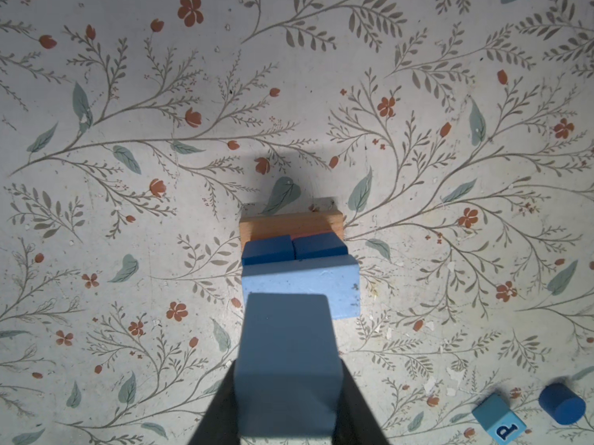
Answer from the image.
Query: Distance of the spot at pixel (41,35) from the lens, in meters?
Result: approx. 0.161 meters
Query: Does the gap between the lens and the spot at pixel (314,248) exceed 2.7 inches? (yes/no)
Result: yes
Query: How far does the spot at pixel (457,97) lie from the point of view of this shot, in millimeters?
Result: approx. 196 millimeters
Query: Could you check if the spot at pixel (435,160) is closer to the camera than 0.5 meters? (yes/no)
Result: yes
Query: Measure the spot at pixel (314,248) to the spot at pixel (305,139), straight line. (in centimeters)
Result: approx. 8.0 centimeters
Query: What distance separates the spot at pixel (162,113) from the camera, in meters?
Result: approx. 0.178 meters
